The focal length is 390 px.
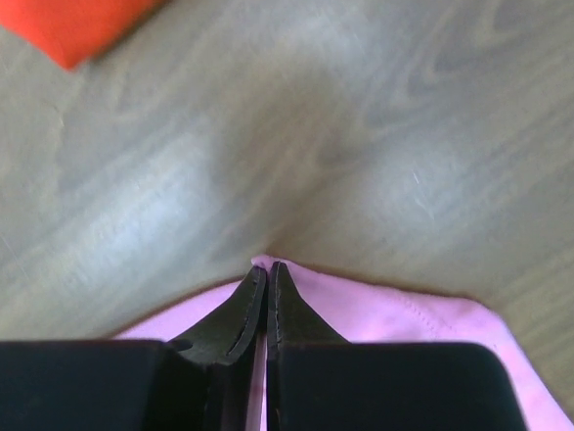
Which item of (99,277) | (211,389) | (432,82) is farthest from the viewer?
(99,277)

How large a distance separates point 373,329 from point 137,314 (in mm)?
100

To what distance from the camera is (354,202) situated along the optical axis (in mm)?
148

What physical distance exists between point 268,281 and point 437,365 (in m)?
0.094

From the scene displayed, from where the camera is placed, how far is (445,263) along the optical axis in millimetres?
155

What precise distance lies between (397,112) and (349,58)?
0.083ft

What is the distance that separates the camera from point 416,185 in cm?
14.6

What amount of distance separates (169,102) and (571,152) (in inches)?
5.82

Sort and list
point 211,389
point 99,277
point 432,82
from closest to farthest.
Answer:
point 211,389 < point 432,82 < point 99,277

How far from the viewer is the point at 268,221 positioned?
0.151 meters

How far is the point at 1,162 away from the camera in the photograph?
5.71 inches

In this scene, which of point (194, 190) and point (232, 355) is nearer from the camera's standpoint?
point (232, 355)

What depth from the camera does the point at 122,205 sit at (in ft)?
0.490

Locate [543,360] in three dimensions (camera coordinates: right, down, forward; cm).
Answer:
(11.2, 6.4, 16.7)

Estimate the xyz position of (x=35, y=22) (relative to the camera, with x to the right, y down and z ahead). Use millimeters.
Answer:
(-70, -54, 108)

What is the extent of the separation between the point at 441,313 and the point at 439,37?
0.105 m

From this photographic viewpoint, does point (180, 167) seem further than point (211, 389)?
Yes

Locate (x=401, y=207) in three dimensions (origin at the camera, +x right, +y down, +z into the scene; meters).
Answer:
(0.044, -0.003, 0.148)

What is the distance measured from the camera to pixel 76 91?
0.451 feet

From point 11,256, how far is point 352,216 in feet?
0.459

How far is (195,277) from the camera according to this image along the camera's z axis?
15.8 centimetres

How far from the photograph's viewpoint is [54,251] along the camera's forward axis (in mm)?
155

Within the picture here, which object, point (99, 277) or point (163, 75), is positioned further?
point (99, 277)
